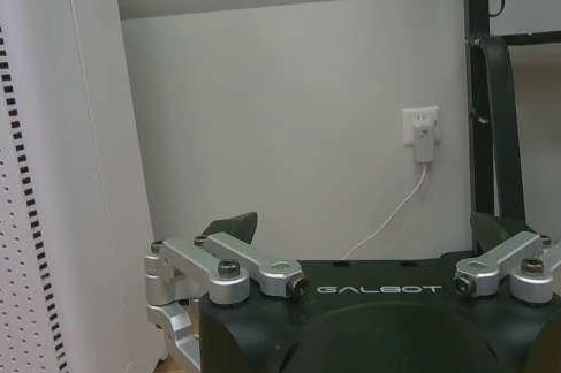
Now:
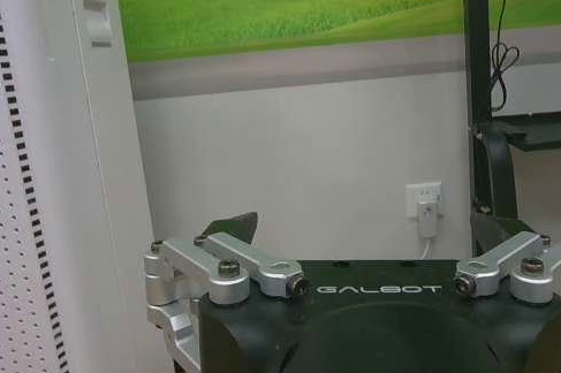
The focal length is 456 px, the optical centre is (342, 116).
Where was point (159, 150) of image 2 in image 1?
[147, 71]
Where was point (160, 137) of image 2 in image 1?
[149, 58]
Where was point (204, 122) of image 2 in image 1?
[194, 42]
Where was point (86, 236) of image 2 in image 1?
[63, 106]
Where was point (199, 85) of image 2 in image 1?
[189, 3]
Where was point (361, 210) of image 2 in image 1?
[355, 136]
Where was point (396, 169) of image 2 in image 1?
[392, 93]
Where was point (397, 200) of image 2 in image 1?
[393, 126]
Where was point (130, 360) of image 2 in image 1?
[111, 255]
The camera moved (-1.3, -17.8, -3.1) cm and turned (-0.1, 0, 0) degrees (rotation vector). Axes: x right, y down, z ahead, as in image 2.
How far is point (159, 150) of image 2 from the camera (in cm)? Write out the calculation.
In image 1: (147, 71)
Lens distortion: small
Corrected for the turn = (147, 71) rotated by (0.1, 0, 0) degrees = (147, 70)
Disparity in y = 70 − 150 = -80 px
Pixels from centre = 70 − 116 = -46 px
Depth = (focal length × move down − pixels from centre × move ahead) ÷ disparity = (456 × (-17.8) − (-46) × (-3.1)) ÷ (-80) = (-8116.8 − 142.6) ÷ (-80) = -8259.4 ÷ (-80) = 103.2 cm
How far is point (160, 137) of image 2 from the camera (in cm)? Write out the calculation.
In image 1: (149, 58)
Lens distortion: small
Corrected for the turn = (149, 58) rotated by (0.1, 0, 0) degrees = (149, 57)
Disparity in y = 57 − 137 = -80 px
Pixels from centre = 57 − 116 = -59 px
Depth = (focal length × move down − pixels from centre × move ahead) ÷ disparity = (456 × (-17.8) − (-59) × (-3.1)) ÷ (-80) = (-8116.8 − 182.9) ÷ (-80) = -8299.7 ÷ (-80) = 103.7 cm
